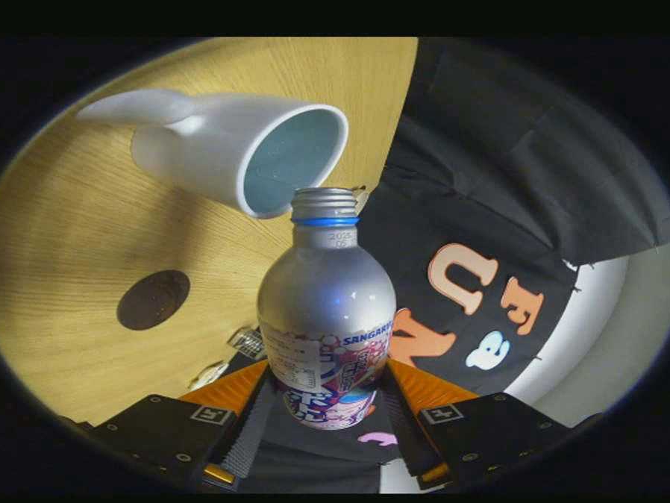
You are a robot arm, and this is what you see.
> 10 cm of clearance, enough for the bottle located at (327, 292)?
Yes.
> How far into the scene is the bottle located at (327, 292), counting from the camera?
Roughly 9.3 cm.
